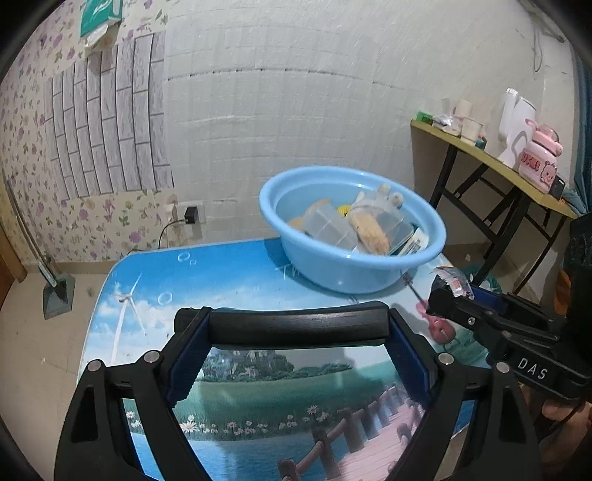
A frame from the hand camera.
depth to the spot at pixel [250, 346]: 4.0 inches
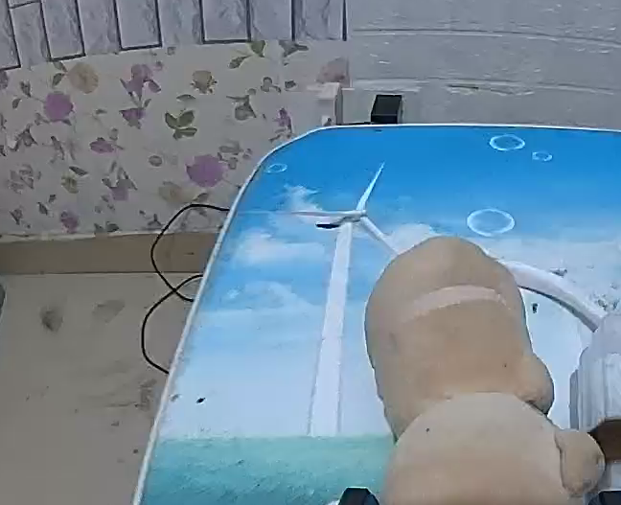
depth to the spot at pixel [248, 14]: 32.1 inches
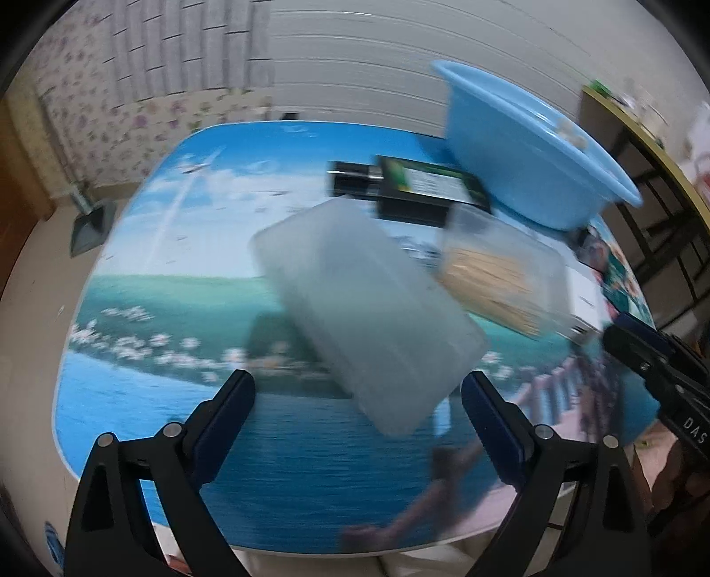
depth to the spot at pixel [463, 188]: 7.0 inches
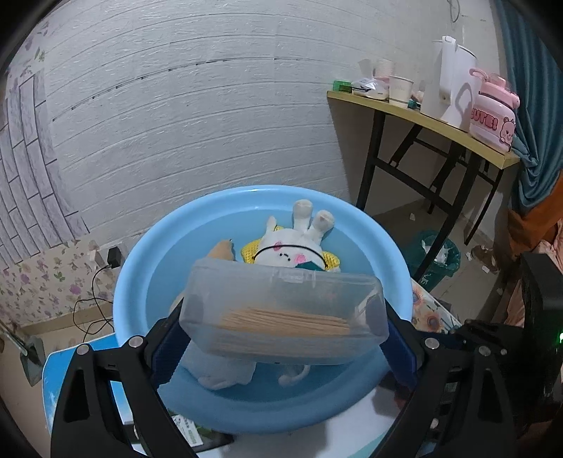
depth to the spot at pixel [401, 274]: 6.1 inches
